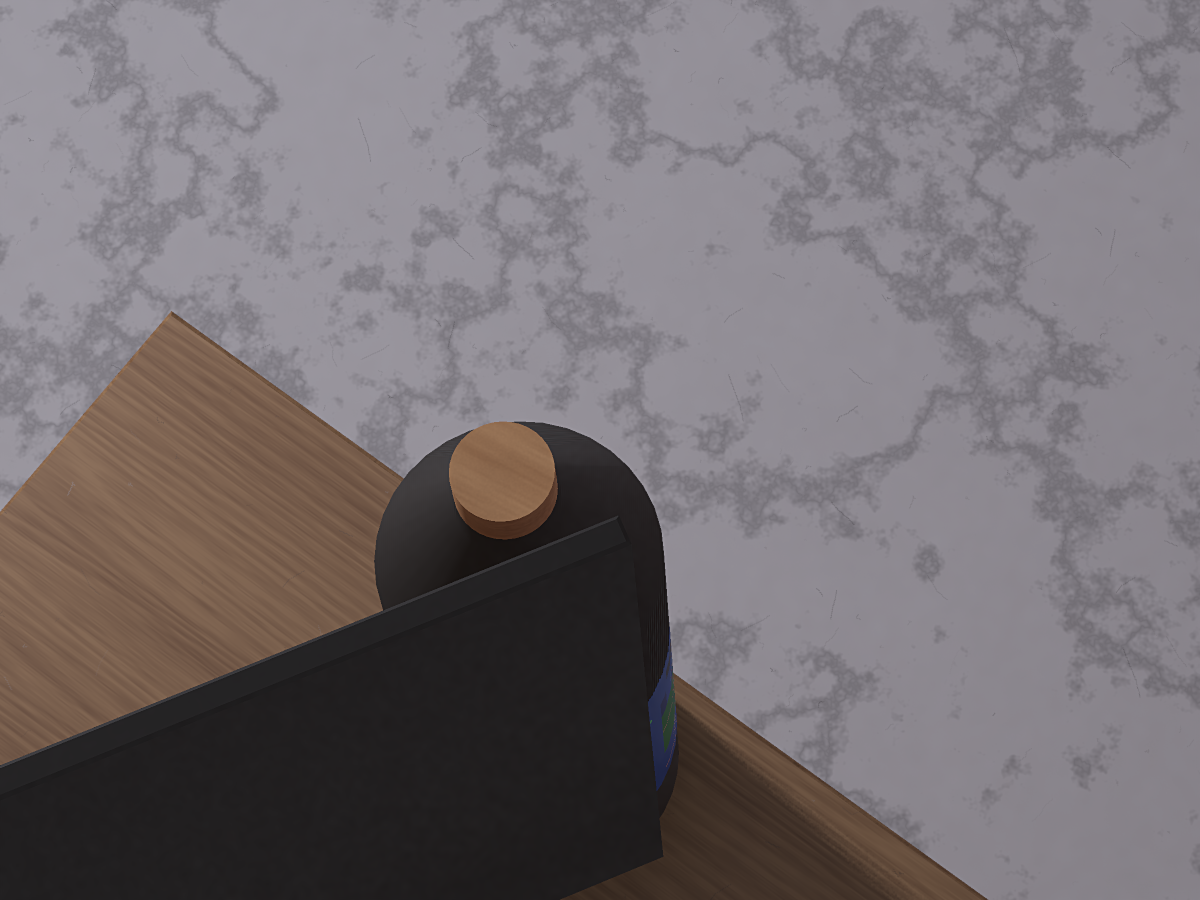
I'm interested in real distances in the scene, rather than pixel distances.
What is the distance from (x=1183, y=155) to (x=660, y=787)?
117.6cm

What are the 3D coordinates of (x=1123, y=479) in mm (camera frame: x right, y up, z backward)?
(331, -19, -2255)

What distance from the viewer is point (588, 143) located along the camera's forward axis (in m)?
2.349

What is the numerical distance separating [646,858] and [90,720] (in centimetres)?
26.8

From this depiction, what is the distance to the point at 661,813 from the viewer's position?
1.287 meters

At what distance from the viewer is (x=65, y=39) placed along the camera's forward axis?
2390 millimetres

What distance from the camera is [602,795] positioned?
1042 millimetres

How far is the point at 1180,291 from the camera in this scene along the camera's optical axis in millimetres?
2297

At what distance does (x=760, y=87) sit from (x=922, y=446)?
0.273 meters

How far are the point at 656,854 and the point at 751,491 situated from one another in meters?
1.134

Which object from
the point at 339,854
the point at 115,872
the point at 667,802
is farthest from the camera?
the point at 667,802

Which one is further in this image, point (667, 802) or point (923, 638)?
point (923, 638)

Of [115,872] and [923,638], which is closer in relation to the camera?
[115,872]

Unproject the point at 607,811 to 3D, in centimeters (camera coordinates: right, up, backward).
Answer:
(0.2, -10.8, -106.2)

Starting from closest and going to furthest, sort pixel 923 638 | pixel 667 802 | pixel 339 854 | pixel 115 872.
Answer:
pixel 115 872 < pixel 339 854 < pixel 667 802 < pixel 923 638

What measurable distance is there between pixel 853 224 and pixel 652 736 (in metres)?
1.172

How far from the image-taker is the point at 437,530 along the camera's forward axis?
1039mm

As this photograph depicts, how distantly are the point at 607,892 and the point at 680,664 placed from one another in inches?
37.28

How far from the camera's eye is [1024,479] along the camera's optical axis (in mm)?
2258

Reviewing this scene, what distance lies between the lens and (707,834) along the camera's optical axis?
128.6 cm

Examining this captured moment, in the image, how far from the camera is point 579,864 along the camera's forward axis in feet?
3.633

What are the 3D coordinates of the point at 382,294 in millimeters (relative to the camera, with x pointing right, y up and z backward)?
(-142, 101, -2318)
